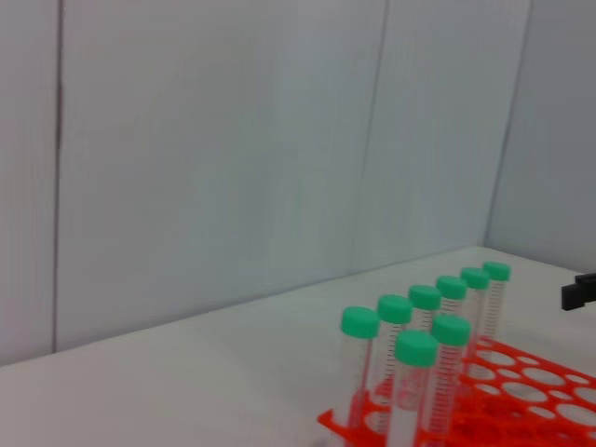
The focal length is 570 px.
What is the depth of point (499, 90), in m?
0.906
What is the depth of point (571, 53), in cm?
89.0
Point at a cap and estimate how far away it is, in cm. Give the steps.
Location: (416, 346)
Edges: (395, 345), (436, 351)
Size in pixels = sqrt((436 - 395)^2 + (351 - 345)^2) = 41 px
True size ≈ 2.0 cm
Depth = focal length * true size / size in pixels = 570 * 2.0 / 41 = 27.8 cm
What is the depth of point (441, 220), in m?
0.894
